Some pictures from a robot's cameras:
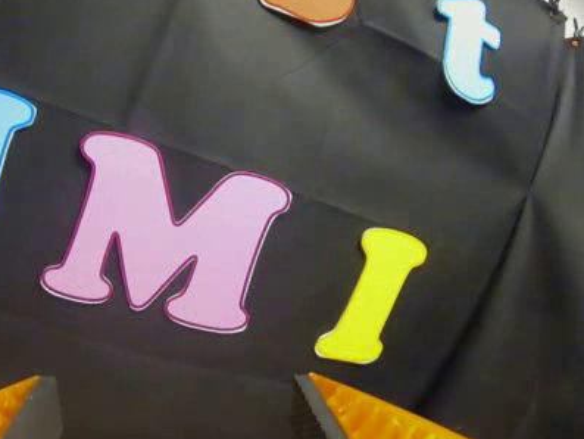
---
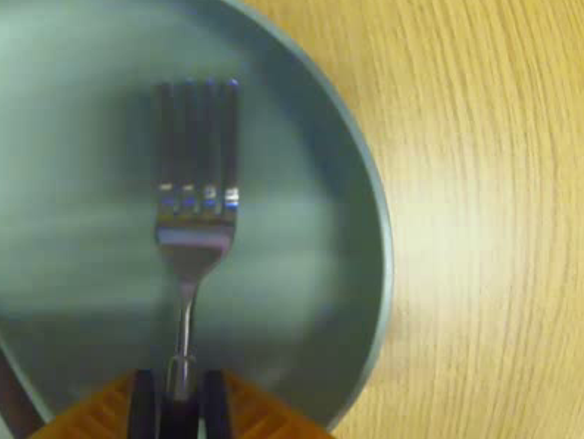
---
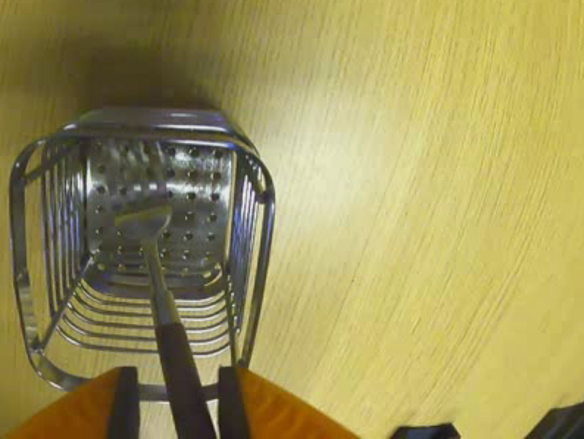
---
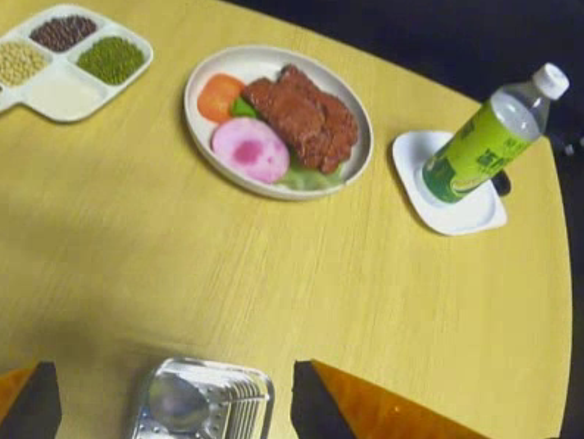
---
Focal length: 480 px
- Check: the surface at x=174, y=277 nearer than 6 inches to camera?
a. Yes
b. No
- b.
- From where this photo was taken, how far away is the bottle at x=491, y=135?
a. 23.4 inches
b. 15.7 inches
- b.
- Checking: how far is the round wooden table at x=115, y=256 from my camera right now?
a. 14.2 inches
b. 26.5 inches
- a.
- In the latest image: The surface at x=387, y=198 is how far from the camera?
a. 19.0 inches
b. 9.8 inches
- a.
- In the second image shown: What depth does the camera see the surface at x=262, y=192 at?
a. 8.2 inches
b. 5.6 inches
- b.
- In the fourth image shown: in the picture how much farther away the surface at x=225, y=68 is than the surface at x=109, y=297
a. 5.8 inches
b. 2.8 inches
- a.
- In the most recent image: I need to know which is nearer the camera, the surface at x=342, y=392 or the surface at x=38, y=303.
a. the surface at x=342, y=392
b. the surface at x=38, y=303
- a.
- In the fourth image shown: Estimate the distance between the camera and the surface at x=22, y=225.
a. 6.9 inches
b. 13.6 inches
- b.
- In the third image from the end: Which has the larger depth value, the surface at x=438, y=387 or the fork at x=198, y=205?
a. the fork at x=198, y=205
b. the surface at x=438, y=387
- b.
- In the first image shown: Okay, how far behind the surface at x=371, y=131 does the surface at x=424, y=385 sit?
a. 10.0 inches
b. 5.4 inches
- b.
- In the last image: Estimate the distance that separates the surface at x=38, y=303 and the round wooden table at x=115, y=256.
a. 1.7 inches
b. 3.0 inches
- b.
